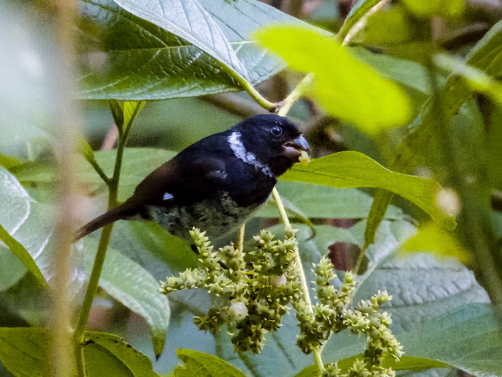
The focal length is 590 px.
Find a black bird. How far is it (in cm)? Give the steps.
Position in the image: (213, 180)
Endpoints: (75, 239), (301, 136)
Size in pixels = √((301 - 75)² + (239 - 136)²) = 248 px
Real size ≈ 11.3 cm
Depth = focal length · real size / size in pixels = 590 · 11.3 / 248 = 26.9 cm
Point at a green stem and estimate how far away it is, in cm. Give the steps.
Position in the image: (107, 228)
Endpoints: (78, 341), (137, 106)
Size in pixels = √((137 - 78)² + (341 - 106)²) = 242 px
Real size ≈ 10.6 cm
Depth = focal length · real size / size in pixels = 590 · 10.6 / 242 = 25.8 cm
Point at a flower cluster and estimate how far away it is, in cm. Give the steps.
Position in the image: (279, 288)
Endpoints: (167, 278), (400, 346)
Size in pixels = √((400 - 167)² + (346 - 278)²) = 243 px
Real size ≈ 9.2 cm
Depth = focal length · real size / size in pixels = 590 · 9.2 / 243 = 22.3 cm
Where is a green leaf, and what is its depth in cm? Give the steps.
Position in the image: (370, 177)
Endpoints: (296, 165), (454, 221)
Size in pixels = √((454 - 296)² + (221 - 165)²) = 168 px
Real size ≈ 7.3 cm
Depth = focal length · real size / size in pixels = 590 · 7.3 / 168 = 25.6 cm
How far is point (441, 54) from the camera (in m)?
0.293
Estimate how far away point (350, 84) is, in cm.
25.1
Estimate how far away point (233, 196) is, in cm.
27.0
